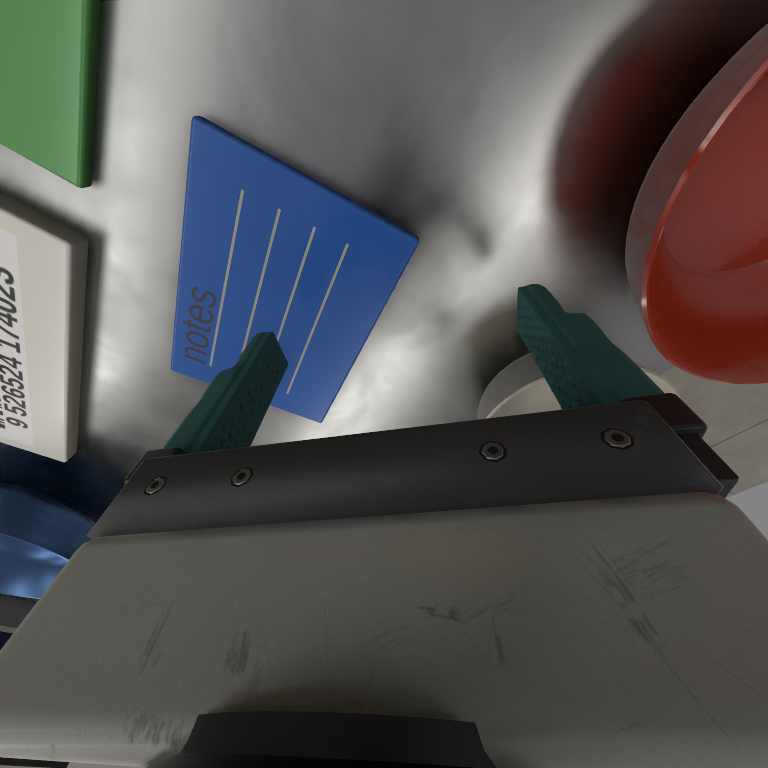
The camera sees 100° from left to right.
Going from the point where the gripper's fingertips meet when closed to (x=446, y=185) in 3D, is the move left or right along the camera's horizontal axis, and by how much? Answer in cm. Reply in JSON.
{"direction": "right", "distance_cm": 2.6}

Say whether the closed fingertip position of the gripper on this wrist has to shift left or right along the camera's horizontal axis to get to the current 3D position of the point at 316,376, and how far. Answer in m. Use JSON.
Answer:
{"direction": "left", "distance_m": 0.049}

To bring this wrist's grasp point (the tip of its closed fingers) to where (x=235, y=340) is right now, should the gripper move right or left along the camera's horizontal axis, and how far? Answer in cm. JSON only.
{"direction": "left", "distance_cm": 9.7}

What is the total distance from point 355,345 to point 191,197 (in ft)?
0.357

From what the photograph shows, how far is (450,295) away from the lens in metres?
0.187

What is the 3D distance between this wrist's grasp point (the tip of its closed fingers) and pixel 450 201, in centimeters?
7.0

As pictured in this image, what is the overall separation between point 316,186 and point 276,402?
0.471ft

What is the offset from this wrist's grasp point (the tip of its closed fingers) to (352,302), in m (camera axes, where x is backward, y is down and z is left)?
(-0.033, -0.021, 0.022)

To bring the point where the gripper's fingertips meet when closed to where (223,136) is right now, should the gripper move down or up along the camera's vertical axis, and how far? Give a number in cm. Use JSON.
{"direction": "up", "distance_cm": 8.0}

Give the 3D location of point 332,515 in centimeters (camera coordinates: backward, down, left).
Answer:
(-5.6, 2.3, 0.9)

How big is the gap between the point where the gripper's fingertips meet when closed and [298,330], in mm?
72

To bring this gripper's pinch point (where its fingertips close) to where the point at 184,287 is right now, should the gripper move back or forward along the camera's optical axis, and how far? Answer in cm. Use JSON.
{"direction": "forward", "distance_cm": 3.1}

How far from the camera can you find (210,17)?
0.121 metres

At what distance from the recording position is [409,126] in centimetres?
13.9

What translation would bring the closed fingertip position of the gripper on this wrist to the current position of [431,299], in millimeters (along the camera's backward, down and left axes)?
(-38, -24, -24)

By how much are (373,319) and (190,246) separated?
102 mm

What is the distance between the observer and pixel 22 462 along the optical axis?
308mm

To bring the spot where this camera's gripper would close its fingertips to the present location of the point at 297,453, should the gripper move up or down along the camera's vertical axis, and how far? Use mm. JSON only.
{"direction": "down", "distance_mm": 40}

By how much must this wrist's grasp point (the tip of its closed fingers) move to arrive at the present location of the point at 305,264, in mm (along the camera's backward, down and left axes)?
(-20, -38, 45)

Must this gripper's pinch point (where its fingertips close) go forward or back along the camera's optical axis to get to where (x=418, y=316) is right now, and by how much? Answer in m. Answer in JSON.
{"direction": "forward", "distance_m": 0.046}
